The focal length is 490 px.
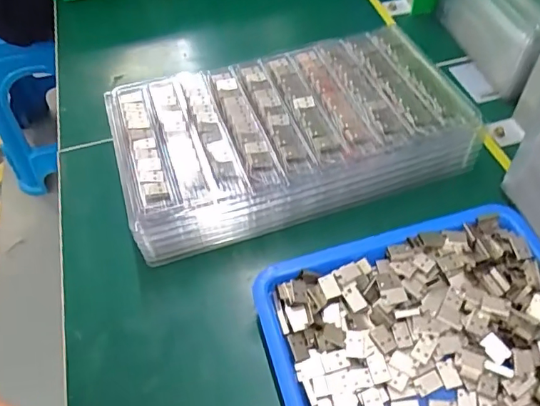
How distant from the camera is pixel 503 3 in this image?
1.864 ft

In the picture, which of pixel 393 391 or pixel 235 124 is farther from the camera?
pixel 235 124

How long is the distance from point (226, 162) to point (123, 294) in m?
0.130

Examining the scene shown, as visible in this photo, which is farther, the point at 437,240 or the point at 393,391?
the point at 437,240

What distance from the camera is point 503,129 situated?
1.498 ft

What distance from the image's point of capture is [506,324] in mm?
326

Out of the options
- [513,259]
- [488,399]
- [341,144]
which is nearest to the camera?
[488,399]

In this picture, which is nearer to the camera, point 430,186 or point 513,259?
point 513,259

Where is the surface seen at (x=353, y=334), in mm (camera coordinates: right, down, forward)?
(56, 89, 329)

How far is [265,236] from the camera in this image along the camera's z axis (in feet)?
1.340

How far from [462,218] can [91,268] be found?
30.5cm

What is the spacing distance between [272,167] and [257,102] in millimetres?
71

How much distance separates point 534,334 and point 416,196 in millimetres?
153

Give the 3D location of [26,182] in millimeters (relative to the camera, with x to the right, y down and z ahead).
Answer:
(-731, -61, 1493)

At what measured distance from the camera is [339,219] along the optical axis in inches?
16.60

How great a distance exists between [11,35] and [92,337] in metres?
0.994

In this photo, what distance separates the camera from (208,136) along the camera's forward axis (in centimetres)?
40.6

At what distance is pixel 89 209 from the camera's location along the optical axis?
1.494 feet

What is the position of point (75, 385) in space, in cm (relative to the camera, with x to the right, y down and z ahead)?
(-13.2, 12.4, 33.7)

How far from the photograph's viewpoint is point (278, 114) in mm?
418

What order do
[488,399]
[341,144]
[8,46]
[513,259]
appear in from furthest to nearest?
[8,46], [341,144], [513,259], [488,399]

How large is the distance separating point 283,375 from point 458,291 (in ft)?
0.450

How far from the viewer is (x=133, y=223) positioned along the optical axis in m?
0.360
